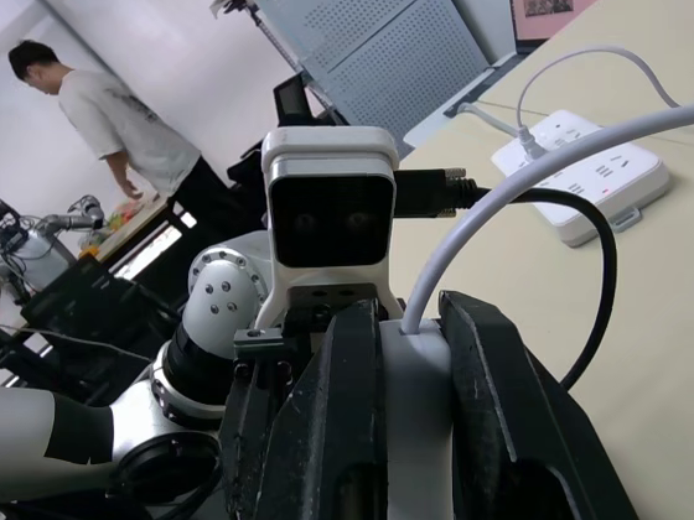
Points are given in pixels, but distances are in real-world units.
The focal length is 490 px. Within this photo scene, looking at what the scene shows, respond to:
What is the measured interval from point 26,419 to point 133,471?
0.065 m

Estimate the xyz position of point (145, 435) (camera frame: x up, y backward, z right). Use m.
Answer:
(-0.103, -0.287, -0.118)

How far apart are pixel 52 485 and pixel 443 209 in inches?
10.65

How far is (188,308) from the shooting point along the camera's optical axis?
272 millimetres

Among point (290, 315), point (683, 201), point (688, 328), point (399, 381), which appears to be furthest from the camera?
point (683, 201)

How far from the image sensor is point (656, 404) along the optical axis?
25.6cm

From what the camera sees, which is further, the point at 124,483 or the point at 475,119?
the point at 475,119

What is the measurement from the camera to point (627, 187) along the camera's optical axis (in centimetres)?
35.2

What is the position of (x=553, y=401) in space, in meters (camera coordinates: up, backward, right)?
(-0.019, -0.063, 0.027)

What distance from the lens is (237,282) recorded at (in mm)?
263

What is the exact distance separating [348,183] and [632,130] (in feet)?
0.284

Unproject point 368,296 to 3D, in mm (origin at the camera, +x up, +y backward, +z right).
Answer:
(-14, -184, 8)

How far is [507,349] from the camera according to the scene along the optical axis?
2.79 inches

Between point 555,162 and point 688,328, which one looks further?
point 688,328

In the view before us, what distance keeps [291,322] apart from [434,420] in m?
0.094

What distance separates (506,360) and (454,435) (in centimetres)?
2.1

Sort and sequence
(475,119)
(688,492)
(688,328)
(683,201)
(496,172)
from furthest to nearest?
1. (475,119)
2. (496,172)
3. (683,201)
4. (688,328)
5. (688,492)

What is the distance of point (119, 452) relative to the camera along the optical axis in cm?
28.9

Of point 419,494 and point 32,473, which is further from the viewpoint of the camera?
point 32,473

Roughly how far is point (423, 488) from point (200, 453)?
23.1 centimetres

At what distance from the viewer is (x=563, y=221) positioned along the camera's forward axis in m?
0.366

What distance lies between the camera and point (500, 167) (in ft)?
1.690

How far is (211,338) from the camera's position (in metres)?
0.267
